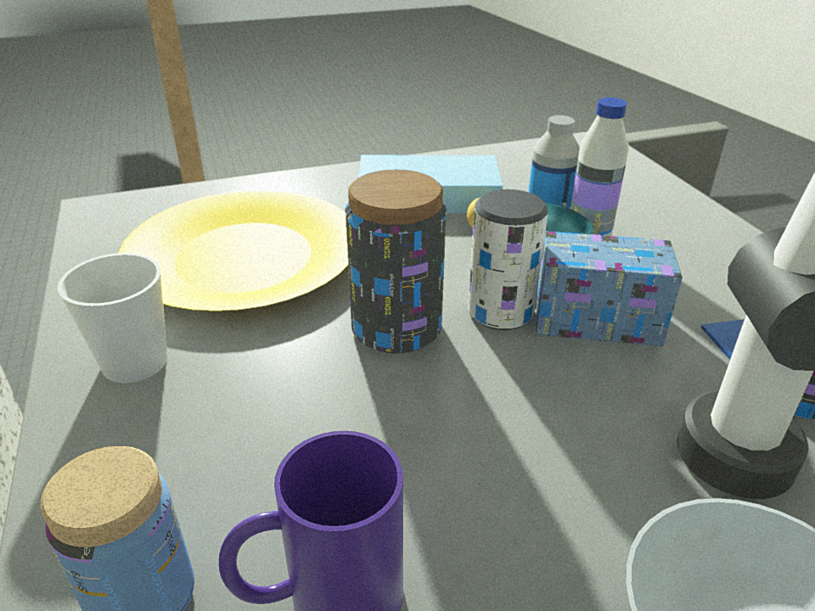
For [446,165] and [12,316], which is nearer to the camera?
[446,165]

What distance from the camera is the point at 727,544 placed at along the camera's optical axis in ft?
1.494

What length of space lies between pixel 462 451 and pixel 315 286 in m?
0.243

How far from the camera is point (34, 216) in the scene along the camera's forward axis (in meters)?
2.320

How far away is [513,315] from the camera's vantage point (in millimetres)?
651

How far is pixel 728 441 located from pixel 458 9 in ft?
16.163

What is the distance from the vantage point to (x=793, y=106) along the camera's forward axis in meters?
2.938

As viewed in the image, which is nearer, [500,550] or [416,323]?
[500,550]

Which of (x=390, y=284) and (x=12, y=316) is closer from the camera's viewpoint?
(x=390, y=284)

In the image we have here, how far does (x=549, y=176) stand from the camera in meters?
0.813

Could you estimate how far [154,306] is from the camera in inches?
22.66

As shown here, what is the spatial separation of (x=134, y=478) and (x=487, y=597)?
0.749ft

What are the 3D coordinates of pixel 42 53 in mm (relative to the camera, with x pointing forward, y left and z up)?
(3955, 2103, 1456)

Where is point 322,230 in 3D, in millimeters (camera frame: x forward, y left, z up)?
(805, 100, 88)

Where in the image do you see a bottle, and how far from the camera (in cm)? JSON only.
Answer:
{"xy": [602, 166], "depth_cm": 73.9}

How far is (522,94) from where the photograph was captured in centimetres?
337.6

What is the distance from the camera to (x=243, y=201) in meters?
0.854

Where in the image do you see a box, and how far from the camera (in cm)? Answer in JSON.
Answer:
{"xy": [607, 288], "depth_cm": 61.7}

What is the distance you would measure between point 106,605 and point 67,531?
6.1cm
